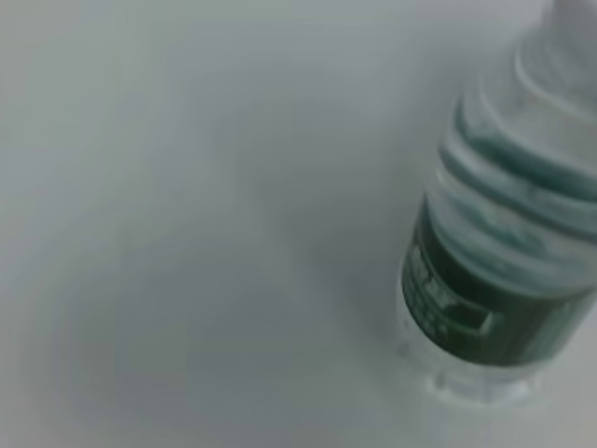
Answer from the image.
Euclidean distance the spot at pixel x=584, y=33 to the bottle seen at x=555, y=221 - 6 cm.
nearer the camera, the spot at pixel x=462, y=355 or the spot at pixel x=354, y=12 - The spot at pixel x=462, y=355.
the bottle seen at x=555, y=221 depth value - 24 cm.
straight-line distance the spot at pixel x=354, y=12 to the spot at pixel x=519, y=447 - 19 cm.
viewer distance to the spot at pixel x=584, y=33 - 20 cm.
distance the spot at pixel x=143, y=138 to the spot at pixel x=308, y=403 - 12 cm.
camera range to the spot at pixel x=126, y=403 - 33 cm.
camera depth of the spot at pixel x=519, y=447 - 33 cm.
